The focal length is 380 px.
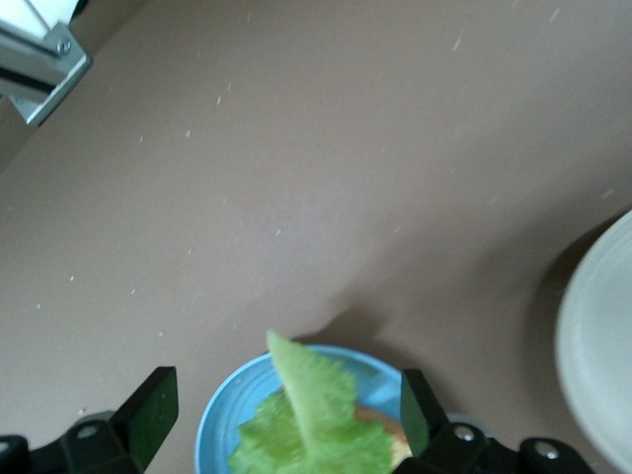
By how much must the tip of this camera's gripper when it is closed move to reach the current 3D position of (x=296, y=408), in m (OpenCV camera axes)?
(-0.003, 0.050, 0.083)

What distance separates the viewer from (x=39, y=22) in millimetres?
309

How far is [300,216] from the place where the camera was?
0.284 m

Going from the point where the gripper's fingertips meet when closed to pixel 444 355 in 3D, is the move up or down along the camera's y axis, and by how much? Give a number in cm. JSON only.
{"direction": "down", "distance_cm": 2.2}

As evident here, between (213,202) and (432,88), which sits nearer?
(432,88)

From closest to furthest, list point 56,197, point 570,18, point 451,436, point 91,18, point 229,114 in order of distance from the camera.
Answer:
1. point 451,436
2. point 570,18
3. point 229,114
4. point 91,18
5. point 56,197

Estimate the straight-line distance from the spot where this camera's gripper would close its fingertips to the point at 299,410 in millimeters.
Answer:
96

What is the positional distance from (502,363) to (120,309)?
0.305 metres

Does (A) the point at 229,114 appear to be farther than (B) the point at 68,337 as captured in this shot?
No

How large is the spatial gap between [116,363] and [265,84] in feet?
0.884

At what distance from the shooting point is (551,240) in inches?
9.62

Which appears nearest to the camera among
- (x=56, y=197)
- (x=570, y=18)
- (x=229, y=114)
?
(x=570, y=18)

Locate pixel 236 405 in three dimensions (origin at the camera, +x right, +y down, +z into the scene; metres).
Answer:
(-0.062, 0.127, 0.289)

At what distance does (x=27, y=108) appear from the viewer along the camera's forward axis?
0.321 m

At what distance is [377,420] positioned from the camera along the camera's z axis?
0.256 meters

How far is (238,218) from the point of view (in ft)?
0.970

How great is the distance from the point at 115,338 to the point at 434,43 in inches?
13.55

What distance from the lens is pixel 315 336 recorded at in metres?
0.289

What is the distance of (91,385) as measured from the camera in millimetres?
343

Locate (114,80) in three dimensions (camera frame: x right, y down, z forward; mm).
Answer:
(-169, -131, 312)

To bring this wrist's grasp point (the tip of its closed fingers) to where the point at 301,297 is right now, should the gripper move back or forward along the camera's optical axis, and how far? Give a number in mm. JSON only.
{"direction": "forward", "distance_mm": 125}

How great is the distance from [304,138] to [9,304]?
0.323 metres

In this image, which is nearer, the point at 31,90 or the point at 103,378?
the point at 31,90

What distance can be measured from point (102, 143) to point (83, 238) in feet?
0.276

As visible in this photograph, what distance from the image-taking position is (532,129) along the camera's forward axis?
24.2 centimetres

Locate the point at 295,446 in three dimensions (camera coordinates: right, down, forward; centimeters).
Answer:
(-1.6, 14.2, 25.9)
